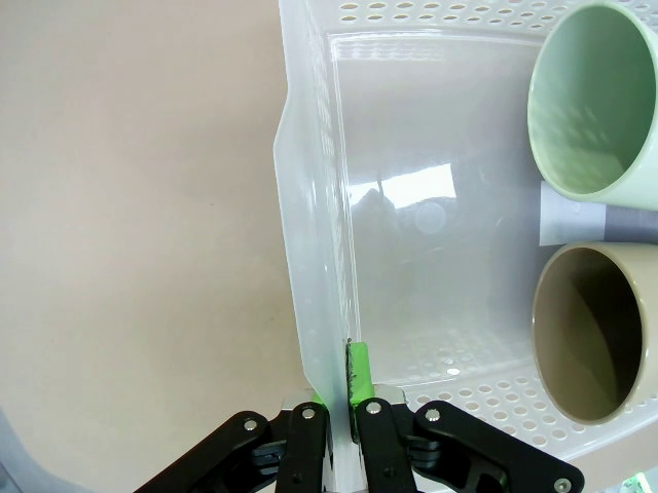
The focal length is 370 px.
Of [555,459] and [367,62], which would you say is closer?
[555,459]

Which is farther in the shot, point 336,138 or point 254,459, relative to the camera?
point 336,138

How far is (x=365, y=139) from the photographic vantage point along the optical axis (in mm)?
189

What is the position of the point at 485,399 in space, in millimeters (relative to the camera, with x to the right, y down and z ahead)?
(94, 88, 198)

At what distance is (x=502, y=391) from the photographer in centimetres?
19.9

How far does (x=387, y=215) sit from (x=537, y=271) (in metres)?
0.098

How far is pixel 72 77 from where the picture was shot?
19.7 centimetres

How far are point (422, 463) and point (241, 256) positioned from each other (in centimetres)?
15.8

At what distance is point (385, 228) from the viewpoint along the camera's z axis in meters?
0.201

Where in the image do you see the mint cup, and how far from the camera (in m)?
(596, 103), 0.140 m

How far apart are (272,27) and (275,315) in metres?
0.170

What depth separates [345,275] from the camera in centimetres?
20.5

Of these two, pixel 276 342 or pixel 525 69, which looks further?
pixel 276 342

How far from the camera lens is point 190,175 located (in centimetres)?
20.7

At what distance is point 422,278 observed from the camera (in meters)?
0.206

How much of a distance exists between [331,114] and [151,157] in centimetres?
11.3

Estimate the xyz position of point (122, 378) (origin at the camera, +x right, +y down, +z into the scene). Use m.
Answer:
(-0.166, 0.102, 0.258)

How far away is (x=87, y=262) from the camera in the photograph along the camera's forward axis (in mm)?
233
